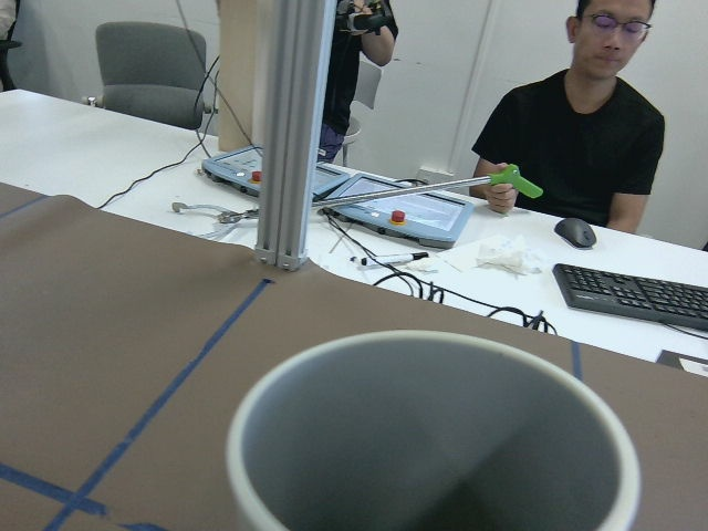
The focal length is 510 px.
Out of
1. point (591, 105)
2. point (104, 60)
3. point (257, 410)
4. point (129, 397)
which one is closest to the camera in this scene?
point (257, 410)

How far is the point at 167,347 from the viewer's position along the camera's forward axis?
1.780 feet

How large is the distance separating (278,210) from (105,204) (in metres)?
0.538

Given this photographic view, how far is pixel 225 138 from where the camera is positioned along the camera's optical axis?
1.332 meters

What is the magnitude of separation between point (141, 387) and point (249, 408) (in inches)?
14.79

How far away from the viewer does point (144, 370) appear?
0.512m

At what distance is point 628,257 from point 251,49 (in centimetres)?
99.3

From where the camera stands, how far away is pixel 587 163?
1.383 metres

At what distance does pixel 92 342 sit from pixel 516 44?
2184 millimetres

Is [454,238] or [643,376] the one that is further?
[454,238]

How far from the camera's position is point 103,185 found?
1.085 metres

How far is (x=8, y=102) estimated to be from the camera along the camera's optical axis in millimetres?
1455

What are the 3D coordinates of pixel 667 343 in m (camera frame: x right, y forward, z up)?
(0.527, 0.862, -0.135)

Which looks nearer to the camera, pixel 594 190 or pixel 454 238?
pixel 454 238

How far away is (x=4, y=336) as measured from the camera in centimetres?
52.3

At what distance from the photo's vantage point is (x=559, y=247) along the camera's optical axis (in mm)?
1122

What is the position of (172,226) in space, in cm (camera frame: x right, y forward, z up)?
(-35.0, 97.5, 7.2)

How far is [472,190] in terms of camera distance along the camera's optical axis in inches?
53.62

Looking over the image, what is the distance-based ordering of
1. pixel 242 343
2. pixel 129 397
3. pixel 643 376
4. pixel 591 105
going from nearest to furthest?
pixel 129 397
pixel 242 343
pixel 643 376
pixel 591 105

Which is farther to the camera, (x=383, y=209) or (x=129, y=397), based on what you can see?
(x=383, y=209)

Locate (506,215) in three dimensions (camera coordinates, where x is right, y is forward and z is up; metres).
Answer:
(0.365, 1.241, 0.118)

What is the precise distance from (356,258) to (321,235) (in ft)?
0.340

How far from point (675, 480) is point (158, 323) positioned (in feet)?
1.806
